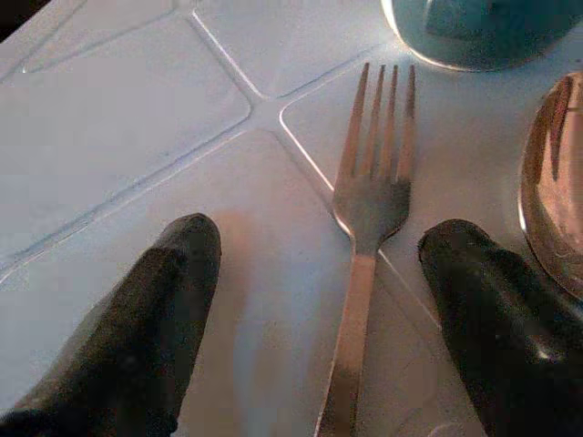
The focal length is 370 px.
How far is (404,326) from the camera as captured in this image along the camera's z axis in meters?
0.092

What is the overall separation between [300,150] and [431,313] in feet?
0.208

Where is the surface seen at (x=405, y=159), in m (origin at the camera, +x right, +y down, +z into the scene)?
(0.035, -0.017, 0.114)

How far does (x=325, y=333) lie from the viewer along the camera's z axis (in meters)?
0.093

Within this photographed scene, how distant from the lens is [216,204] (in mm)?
115

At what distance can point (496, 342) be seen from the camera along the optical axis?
2.57 inches

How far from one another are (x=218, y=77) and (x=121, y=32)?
2.72 inches

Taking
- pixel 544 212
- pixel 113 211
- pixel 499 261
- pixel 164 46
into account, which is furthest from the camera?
pixel 164 46

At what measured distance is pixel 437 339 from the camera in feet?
0.294

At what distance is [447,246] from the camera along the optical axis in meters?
0.089

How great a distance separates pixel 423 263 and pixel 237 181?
2.41 inches

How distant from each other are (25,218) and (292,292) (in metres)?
0.094

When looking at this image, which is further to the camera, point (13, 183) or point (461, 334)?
point (13, 183)

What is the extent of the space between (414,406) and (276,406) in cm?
3.1

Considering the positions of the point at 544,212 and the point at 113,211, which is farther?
the point at 113,211

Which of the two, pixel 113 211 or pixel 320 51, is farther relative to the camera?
pixel 320 51

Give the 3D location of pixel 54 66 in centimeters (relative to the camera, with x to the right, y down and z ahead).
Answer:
(-11.0, -6.8, 16.9)

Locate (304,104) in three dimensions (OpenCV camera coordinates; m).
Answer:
(0.005, -0.040, 0.134)

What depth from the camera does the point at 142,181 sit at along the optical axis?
0.405ft

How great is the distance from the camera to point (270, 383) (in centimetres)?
8.8

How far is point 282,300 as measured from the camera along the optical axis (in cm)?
9.8

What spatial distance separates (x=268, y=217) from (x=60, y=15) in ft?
0.584

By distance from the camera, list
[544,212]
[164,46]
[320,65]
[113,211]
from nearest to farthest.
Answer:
[544,212] < [113,211] < [320,65] < [164,46]
